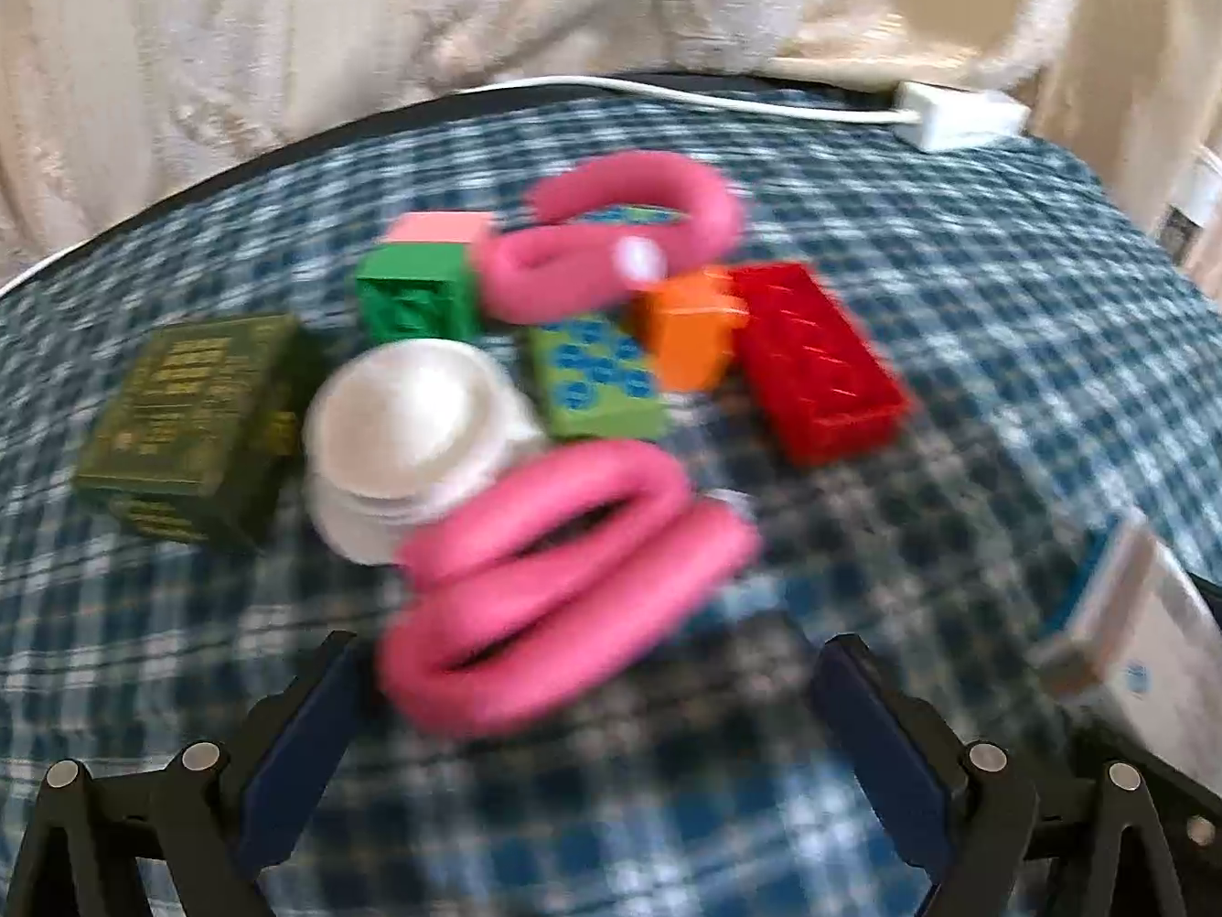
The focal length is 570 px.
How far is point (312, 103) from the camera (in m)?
0.278
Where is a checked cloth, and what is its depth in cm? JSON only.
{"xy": [669, 861], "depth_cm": 9.4}
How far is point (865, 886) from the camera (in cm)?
8.7
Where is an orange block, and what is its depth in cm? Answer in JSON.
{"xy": [684, 319], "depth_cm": 14.0}
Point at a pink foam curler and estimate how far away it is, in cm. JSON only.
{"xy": [588, 605], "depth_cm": 10.9}
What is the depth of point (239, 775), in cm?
6.1
